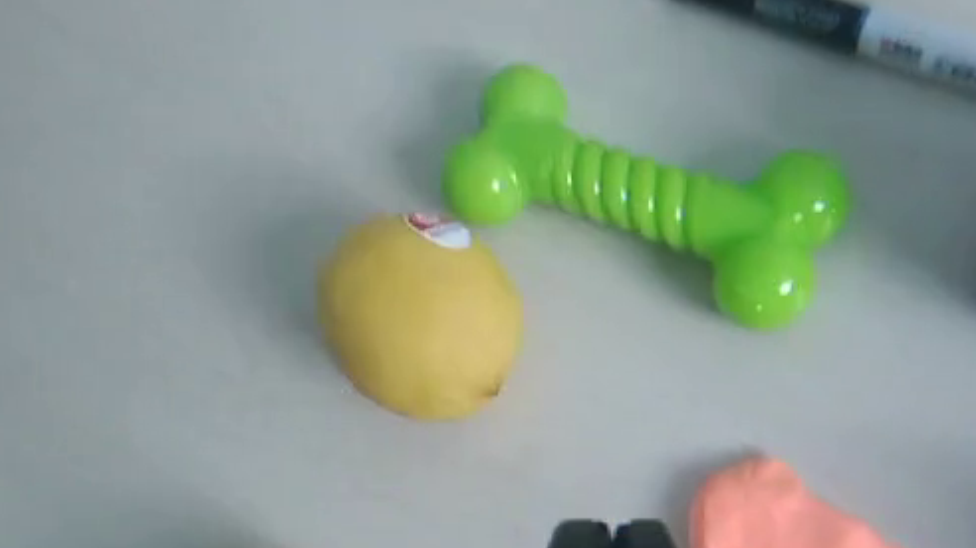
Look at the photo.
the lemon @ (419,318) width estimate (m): 0.068
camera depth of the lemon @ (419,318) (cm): 29.0
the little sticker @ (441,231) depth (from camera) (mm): 301
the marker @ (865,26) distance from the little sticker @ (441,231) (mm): 154
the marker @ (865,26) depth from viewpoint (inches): 12.7
